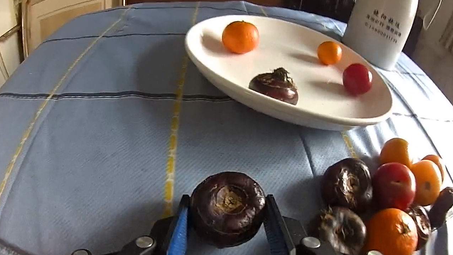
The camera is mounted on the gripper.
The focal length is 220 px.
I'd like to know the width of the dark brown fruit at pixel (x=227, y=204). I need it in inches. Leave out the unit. 1.5
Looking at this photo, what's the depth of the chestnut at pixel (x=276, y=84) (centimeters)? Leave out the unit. 17.4
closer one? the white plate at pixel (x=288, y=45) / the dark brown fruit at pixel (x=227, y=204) dark brown fruit
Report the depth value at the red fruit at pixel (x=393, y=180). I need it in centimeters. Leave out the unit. 12.3
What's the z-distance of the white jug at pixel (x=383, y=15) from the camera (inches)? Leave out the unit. 11.1
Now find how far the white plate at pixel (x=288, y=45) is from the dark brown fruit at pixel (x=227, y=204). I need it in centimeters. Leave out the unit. 28.3
